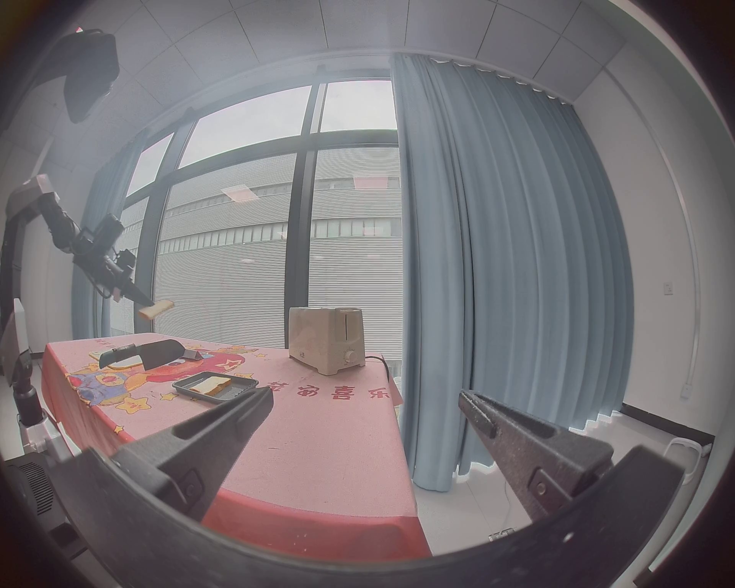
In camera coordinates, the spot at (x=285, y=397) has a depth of 327 mm.
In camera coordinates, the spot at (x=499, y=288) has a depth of 798 mm.
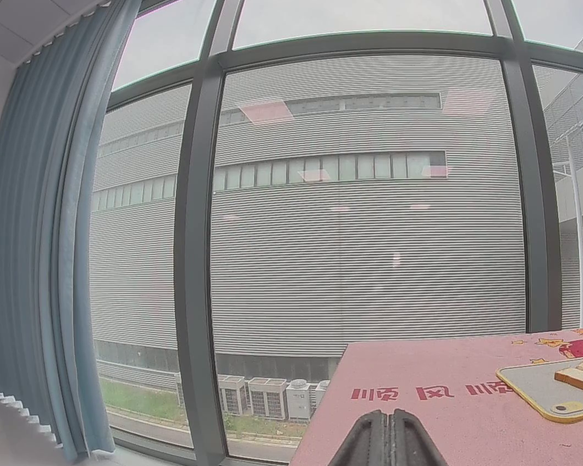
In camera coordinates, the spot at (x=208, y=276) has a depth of 1355 mm.
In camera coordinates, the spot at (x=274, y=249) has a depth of 1275 mm.
